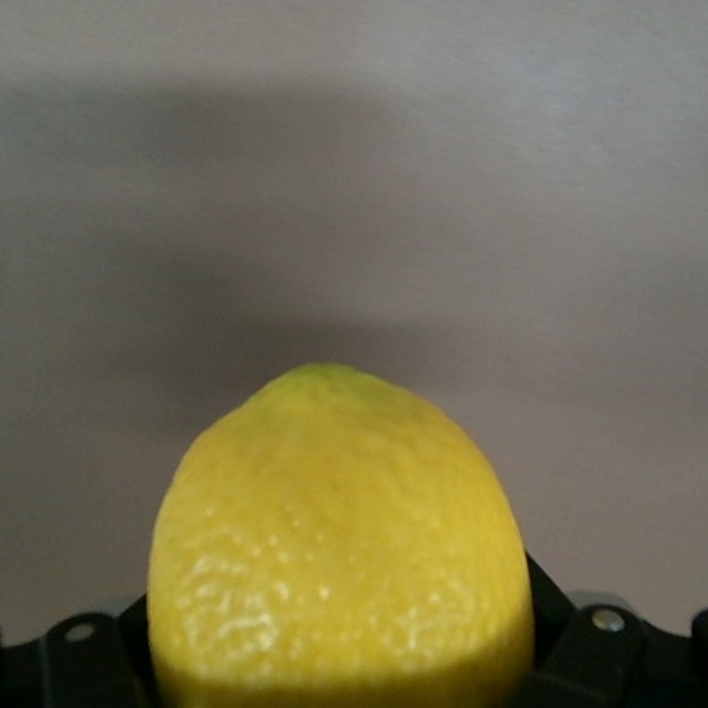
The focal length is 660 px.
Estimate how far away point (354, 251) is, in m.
0.268
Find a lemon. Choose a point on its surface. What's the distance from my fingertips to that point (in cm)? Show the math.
Where the fingertips would meet: pixel (366, 541), depth: about 16.4 cm
Lemon: pixel (340, 563), depth: about 9.2 cm
Forward = object depth - fingertip depth = 9.2 - 16.4 = -7.2 cm
Right of the fingertips: about 0.1 cm
Down from the fingertips: about -2.3 cm
Distance = sqrt(forward^2 + right^2 + down^2) = sqrt((-7.2)^2 + 0.1^2 + (-2.3)^2) = 7.6 cm
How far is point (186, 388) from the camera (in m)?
0.280
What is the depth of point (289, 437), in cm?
10.6
